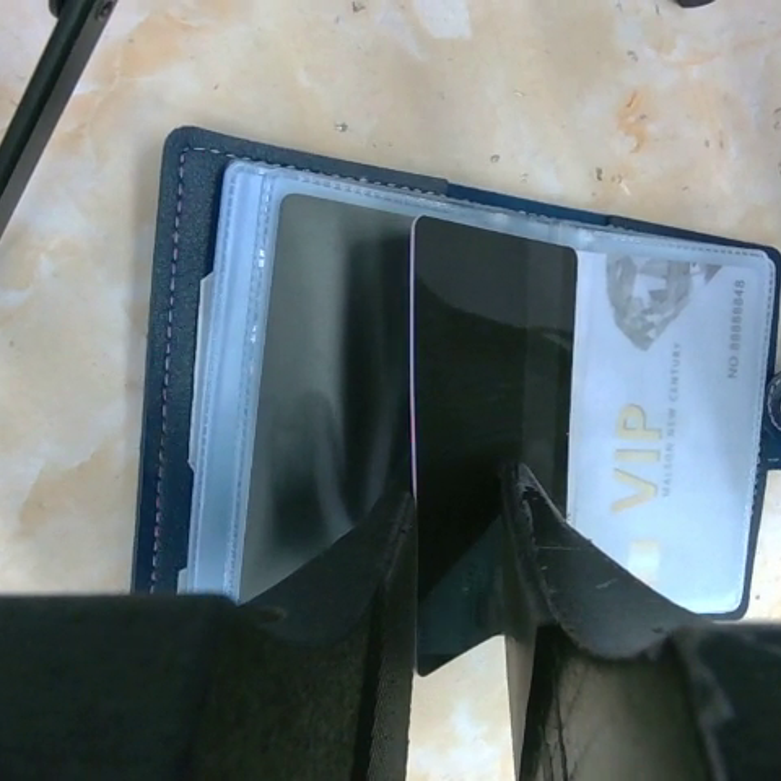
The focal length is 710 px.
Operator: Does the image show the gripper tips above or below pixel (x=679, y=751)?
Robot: In the image, the gripper tips are above pixel (x=679, y=751).
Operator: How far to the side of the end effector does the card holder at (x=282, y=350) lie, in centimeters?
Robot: About 3.5 cm to the left, I think.
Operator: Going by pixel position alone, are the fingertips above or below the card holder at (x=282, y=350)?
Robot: The fingertips appear below the card holder at (x=282, y=350) in the image.
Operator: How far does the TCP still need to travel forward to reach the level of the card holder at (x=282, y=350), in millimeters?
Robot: Approx. 12 mm.
